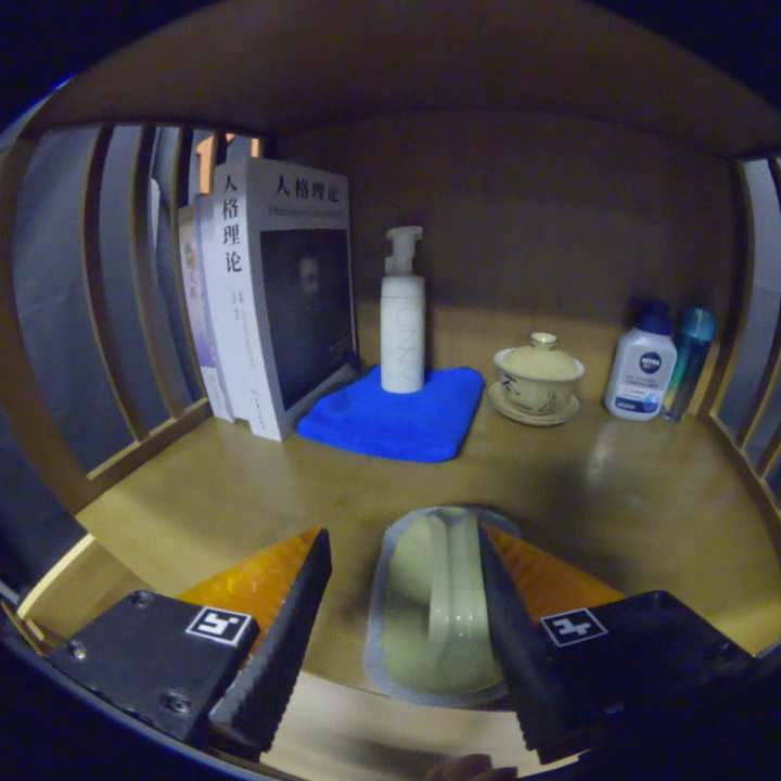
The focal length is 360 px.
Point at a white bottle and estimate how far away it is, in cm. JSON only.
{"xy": [642, 367], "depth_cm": 28.4}
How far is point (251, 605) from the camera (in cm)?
8.1
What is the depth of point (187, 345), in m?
0.291
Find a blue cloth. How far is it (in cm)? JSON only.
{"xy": [406, 426], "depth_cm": 28.2}
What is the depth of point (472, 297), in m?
0.345
